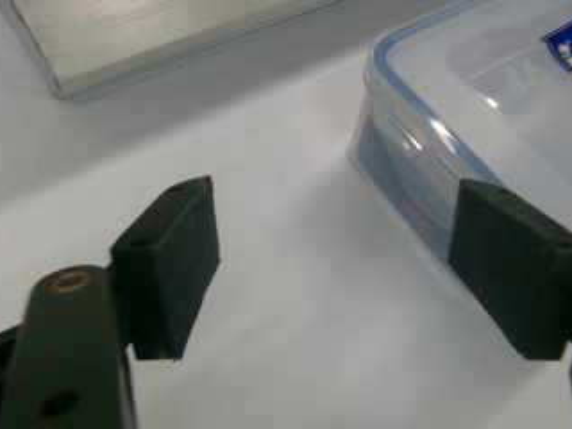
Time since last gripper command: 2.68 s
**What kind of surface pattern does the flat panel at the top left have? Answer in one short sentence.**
It has fine, faint streaks, a bit like wood grain or brushed metal.

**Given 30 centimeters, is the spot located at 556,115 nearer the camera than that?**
Yep

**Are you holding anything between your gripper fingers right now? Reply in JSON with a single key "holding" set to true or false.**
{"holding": false}

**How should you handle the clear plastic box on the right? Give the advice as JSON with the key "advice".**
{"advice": "Grip it gently but firmly by its sides and keep it level, so the smooth plastic doesn't slip or get squashed."}

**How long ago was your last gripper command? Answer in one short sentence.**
Your last gripper command was 2.68 s ago.

